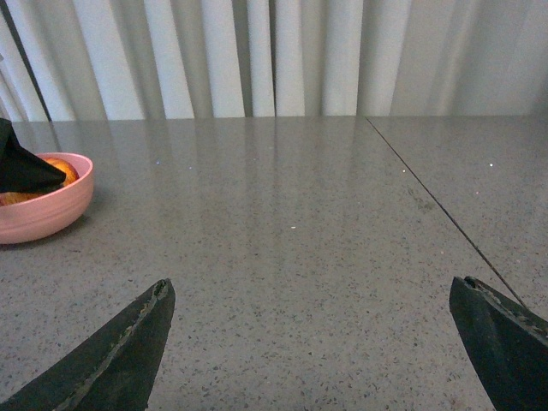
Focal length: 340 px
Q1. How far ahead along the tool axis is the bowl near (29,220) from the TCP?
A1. 18.1 centimetres forward.

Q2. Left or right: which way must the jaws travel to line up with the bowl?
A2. Easy: left.

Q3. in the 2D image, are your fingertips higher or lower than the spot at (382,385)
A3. In the 2D image, the fingertips appear higher than the spot at (382,385).

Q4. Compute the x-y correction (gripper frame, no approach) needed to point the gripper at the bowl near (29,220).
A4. The gripper should go 22.8 centimetres left and 9.1 centimetres down.

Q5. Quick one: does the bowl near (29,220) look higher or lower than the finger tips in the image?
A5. The bowl near (29,220) is higher in the image.

